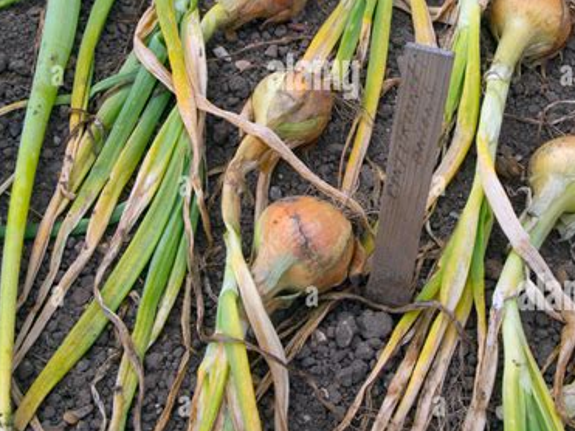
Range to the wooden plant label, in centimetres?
Approximately 108.8 centimetres.
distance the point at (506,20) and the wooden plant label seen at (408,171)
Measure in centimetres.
Approximately 32.0 centimetres.
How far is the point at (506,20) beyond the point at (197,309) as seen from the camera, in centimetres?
Approximately 18.8 centimetres.
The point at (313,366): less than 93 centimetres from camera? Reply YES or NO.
NO.
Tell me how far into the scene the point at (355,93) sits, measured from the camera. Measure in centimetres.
Approximately 130.9 centimetres.
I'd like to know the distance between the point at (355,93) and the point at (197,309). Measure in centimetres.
Approximately 24.4 centimetres.
